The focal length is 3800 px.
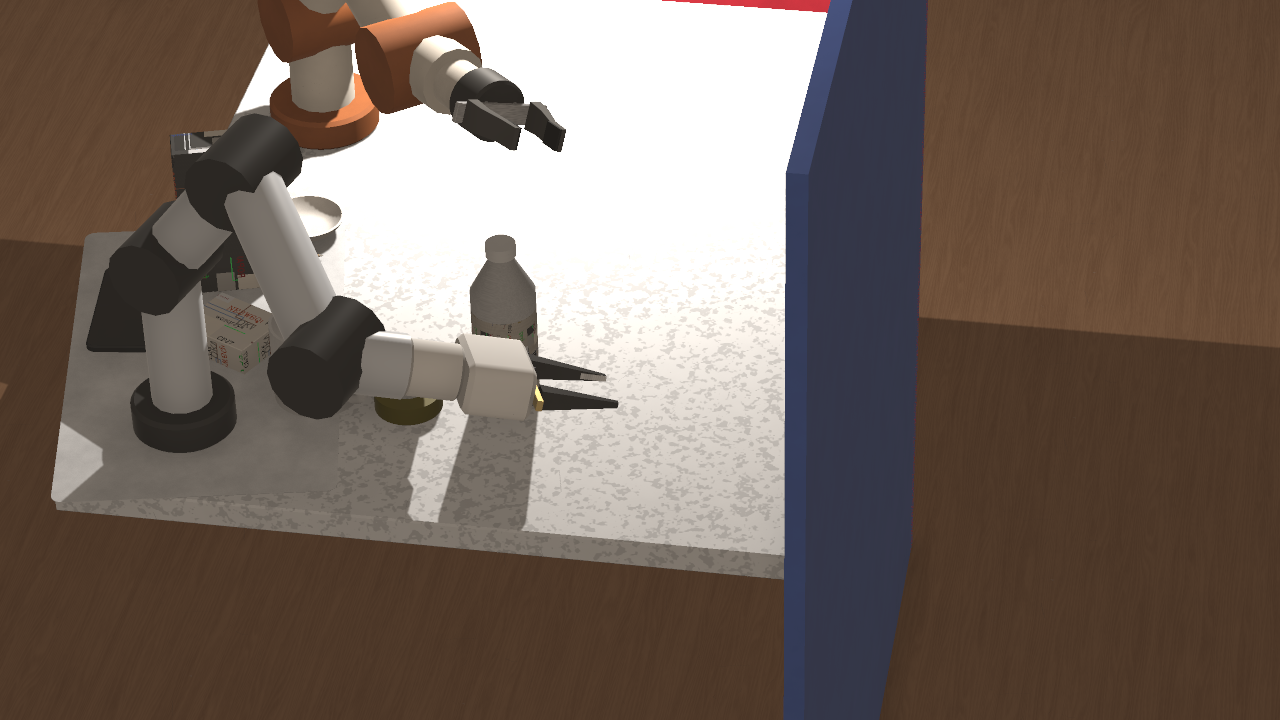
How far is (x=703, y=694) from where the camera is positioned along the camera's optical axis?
460.3 cm

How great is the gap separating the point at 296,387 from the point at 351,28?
2.628ft

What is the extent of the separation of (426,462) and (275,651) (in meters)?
1.043

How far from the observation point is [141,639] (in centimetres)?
470.7

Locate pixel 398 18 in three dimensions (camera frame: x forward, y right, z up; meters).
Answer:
(3.820, -0.242, 0.343)

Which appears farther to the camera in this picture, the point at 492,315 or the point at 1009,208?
the point at 1009,208

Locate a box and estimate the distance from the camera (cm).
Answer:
(236, 333), 383.0 cm

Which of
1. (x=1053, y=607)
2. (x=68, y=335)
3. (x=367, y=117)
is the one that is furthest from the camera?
(x=68, y=335)

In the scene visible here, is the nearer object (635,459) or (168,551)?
(635,459)

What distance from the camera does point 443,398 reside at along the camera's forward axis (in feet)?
11.275

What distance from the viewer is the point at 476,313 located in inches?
145.94

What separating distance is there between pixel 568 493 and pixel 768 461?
0.199 m

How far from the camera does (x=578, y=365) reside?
3.826 metres

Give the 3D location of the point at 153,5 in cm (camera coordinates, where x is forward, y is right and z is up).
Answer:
(594.3, -76.0, 55.4)

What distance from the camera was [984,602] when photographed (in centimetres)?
473.3

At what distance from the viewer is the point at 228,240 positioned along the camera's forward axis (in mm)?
3907

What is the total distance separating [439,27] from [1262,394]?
1671mm

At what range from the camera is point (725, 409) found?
12.343ft
